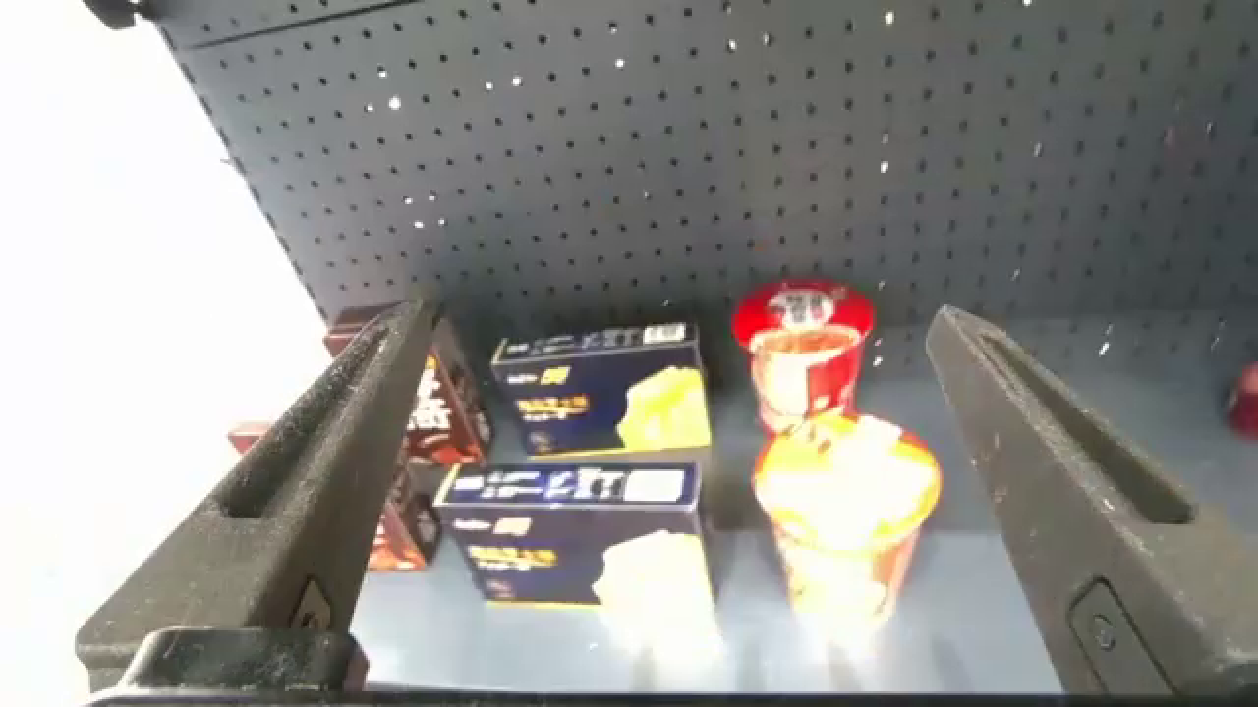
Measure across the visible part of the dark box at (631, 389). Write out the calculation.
Actual size: about 15.3 cm
Edges: (508, 400), (702, 383)
Size in the image = sqrt((702 - 508)^2 + (400 - 383)^2) = 195 px
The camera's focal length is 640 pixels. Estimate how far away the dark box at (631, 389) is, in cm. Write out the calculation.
Distance = focal length * actual size / size in the image = 640 * 15.3 / 195 = 50.2 cm
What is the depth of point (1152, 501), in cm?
7.8
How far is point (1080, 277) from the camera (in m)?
0.475
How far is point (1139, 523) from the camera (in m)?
0.075
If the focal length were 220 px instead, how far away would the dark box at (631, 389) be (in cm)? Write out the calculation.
Distance = focal length * actual size / size in the image = 220 * 15.3 / 195 = 17.3 cm
